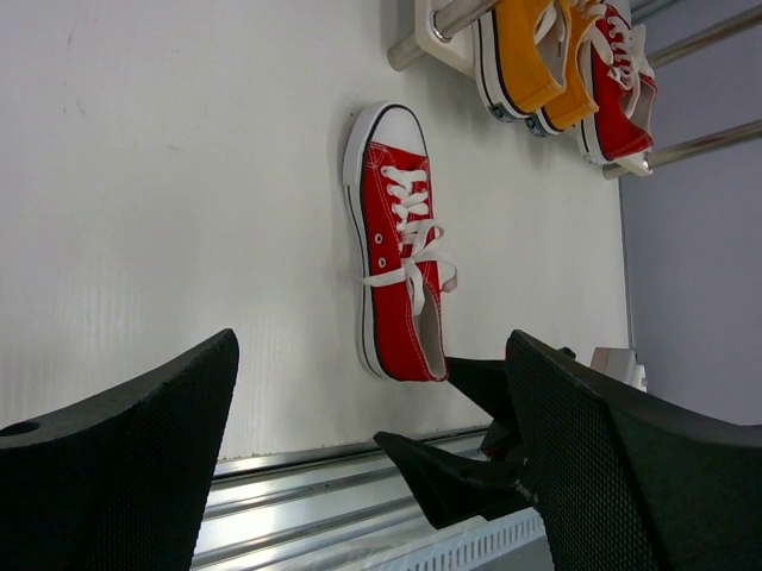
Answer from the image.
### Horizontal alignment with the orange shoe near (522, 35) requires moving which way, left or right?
I'd say right.

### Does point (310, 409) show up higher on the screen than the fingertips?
No.

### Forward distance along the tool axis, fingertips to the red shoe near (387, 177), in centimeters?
Something like 24.3 centimeters.

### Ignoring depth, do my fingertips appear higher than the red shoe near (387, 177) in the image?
No.

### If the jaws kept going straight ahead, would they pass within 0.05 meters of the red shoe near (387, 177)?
No.

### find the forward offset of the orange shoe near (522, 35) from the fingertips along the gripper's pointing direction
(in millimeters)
About 365 millimeters along the axis.

